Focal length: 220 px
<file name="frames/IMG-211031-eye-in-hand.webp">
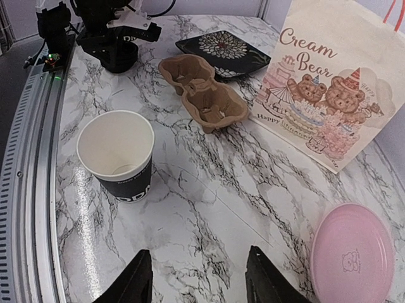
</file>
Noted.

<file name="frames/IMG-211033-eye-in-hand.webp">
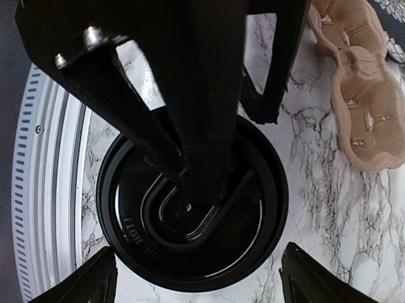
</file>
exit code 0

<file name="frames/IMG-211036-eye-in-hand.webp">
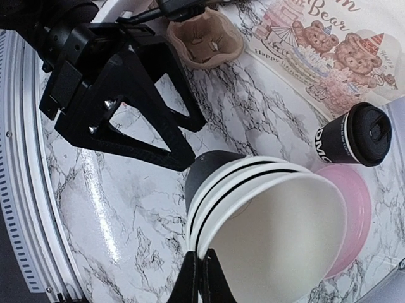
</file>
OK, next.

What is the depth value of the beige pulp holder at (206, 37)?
I'd say 33.6 centimeters.
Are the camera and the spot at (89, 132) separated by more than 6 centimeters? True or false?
True.
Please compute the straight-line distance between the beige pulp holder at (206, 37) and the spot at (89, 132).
It comes to 29.4 centimeters.
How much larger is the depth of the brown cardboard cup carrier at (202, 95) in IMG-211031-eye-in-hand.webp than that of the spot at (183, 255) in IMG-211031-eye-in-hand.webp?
It's 12.9 centimeters farther away.
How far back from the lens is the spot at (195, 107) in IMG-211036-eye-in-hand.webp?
Its depth is about 18.3 centimeters.
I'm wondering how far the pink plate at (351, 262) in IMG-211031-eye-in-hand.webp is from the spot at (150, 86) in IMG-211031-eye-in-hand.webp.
The distance is about 50.6 centimeters.
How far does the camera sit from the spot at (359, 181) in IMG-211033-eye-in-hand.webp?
Roughly 19.1 centimeters from the viewpoint.
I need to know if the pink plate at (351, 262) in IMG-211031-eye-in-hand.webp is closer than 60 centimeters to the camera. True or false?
True.
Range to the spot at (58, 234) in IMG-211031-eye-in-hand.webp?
That's 25.0 centimeters.
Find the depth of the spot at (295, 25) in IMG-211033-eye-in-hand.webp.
Roughly 7.4 centimeters from the viewpoint.
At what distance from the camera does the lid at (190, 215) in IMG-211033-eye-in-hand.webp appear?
It's 9.2 centimeters away.
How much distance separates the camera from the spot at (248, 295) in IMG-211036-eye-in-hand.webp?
Approximately 10.6 centimeters.
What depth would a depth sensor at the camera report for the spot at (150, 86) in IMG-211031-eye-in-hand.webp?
I'd estimate 44.0 centimeters.
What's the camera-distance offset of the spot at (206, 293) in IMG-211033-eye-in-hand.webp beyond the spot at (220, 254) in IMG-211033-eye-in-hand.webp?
Around 10.2 centimeters, I think.
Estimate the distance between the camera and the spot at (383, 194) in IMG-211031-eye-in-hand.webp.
Its depth is about 34.9 centimeters.
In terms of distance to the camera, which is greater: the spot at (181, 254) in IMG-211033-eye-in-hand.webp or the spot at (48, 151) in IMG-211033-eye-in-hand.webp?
The spot at (48, 151) in IMG-211033-eye-in-hand.webp sits farther back.
